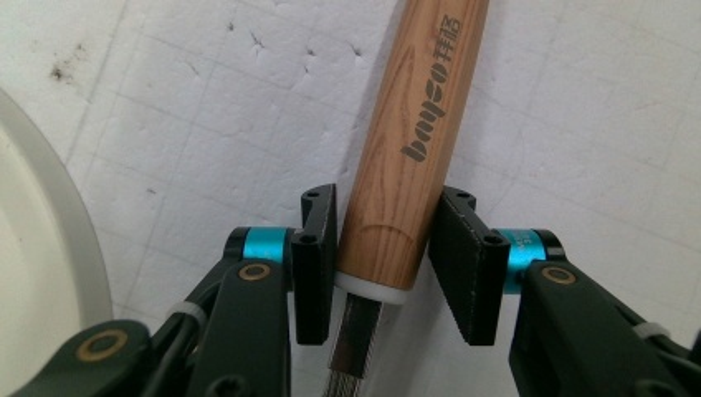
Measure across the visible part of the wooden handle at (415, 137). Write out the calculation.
Real span ≈ 1.9 cm
Edges: (371, 125), (451, 147)
Span in the image = √((451 - 371)² + (147 - 125)²) = 83 px
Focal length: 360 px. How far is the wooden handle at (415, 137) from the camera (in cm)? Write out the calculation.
Distance = focal length · real span / span in the image = 360 · 1.9 / 83 = 8.2 cm
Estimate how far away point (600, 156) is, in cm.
11.4
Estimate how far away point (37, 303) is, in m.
0.097
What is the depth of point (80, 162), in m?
0.107
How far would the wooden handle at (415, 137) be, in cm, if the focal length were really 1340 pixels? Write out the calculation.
Distance = focal length · real span / span in the image = 1340 · 1.9 / 83 = 30.7 cm
